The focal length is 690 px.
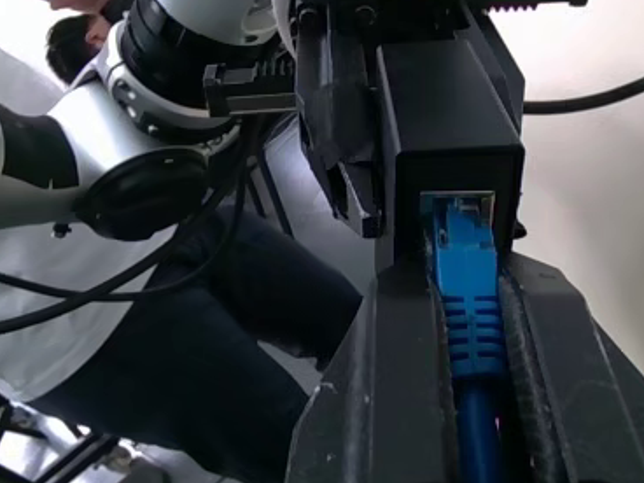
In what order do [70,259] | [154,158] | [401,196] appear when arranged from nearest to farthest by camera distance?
1. [401,196]
2. [154,158]
3. [70,259]

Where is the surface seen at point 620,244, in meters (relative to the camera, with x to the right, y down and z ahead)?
(0.122, 0.001, 0.274)

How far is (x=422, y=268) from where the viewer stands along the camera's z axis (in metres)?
0.083

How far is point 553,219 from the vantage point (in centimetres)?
31.1

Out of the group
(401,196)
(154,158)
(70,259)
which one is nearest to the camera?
(401,196)

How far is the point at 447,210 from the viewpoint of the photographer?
102mm

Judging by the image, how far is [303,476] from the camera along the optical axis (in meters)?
0.063

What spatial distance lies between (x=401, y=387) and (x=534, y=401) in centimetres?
1.3

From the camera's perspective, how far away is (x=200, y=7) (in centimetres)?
27.2

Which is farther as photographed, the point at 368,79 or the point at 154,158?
the point at 154,158

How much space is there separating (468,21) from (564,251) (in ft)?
0.560

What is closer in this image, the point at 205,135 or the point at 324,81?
the point at 324,81

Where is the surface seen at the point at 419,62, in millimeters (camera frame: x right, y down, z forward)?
(18, -33, 124)

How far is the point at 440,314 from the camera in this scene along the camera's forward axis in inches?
2.88

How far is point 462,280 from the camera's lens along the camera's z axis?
8.3cm

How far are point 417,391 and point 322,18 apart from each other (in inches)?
4.43

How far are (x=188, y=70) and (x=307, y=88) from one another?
173mm

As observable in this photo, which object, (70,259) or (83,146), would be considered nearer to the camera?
(83,146)

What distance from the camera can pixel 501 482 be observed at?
0.224ft

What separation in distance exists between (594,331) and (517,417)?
0.041ft

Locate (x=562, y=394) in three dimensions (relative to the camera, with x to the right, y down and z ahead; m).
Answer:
(0.023, 0.014, 0.064)

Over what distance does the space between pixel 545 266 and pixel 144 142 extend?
27.1cm

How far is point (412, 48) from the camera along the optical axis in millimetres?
129
